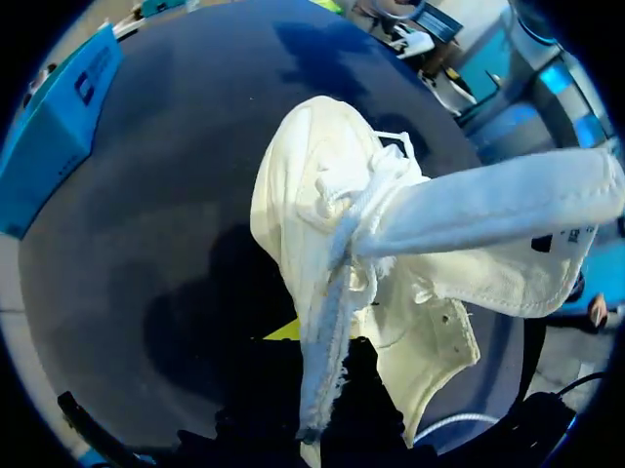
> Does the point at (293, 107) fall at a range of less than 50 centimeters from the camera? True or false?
true
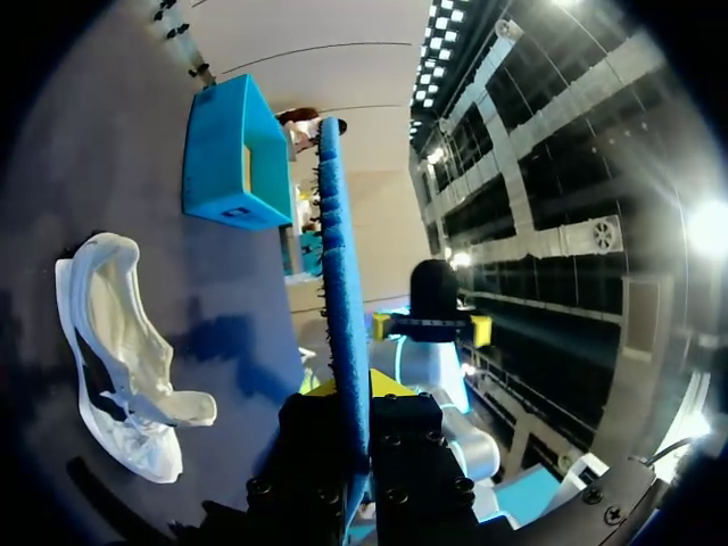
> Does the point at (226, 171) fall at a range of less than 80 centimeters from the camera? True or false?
true
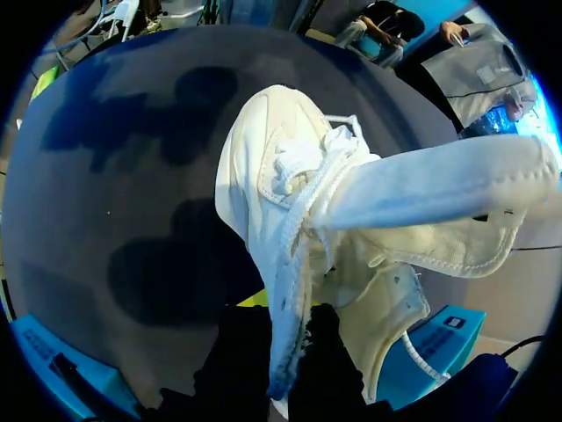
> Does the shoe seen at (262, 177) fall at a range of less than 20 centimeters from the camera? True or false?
true
